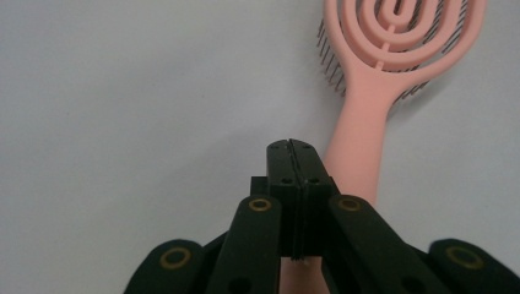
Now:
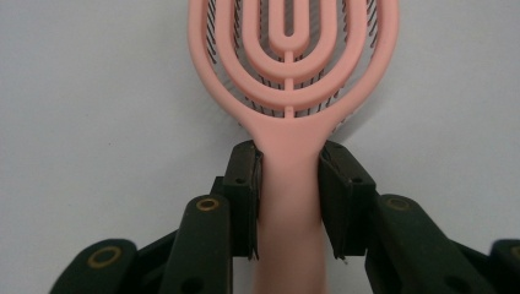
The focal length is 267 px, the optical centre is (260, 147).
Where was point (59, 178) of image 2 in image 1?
[158, 120]
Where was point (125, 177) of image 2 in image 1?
[216, 121]
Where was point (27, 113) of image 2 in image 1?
[129, 69]
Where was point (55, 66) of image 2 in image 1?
[153, 35]
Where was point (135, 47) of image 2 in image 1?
[220, 24]
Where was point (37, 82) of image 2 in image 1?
[137, 46]
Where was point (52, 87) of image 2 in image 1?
[150, 50]
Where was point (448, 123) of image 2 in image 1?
[473, 92]
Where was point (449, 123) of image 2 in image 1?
[474, 92]
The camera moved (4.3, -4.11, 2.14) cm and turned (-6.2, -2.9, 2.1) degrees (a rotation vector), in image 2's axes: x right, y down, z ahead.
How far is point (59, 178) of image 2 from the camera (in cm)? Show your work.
In image 1: (158, 120)
Lens distortion: small
Without the rotation = (158, 120) rotated by (6.2, 2.9, -2.1) degrees = (170, 95)
Disparity in x = 170 - 59 = 111 px
Pixels from centre = 170 - 260 = -90 px
Depth = (focal length × move right - pixels from centre × move ahead) / disparity = (267 × 4.3 - (-90) × 2.14) / 111 = (1148.1 - (-192.6)) / 111 = 1340.7 / 111 = 12.1 cm
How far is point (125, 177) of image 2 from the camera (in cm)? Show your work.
In image 1: (216, 121)
Lens distortion: small
Without the rotation = (216, 121) rotated by (6.2, 2.9, -2.1) degrees = (228, 93)
Disparity in x = 228 - 125 = 103 px
Pixels from centre = 228 - 260 = -32 px
Depth = (focal length × move right - pixels from centre × move ahead) / disparity = (267 × 4.3 - (-32) × 2.14) / 103 = (1148.1 - (-68.48)) / 103 = 1216.58 / 103 = 11.8 cm
